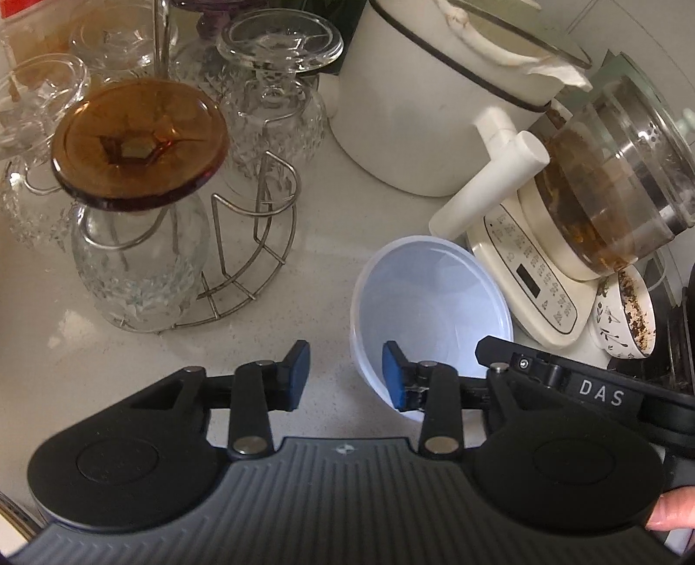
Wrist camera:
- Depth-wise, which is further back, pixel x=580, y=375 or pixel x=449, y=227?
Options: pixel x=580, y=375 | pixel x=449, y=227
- pixel x=449, y=227
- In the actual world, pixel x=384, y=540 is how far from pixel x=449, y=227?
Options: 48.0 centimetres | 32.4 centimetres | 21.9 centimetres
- 21.9 centimetres
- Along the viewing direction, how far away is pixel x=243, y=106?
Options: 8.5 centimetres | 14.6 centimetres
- 14.6 centimetres
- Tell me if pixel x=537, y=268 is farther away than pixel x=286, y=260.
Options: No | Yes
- Yes
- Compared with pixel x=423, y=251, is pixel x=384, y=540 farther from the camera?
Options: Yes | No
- No
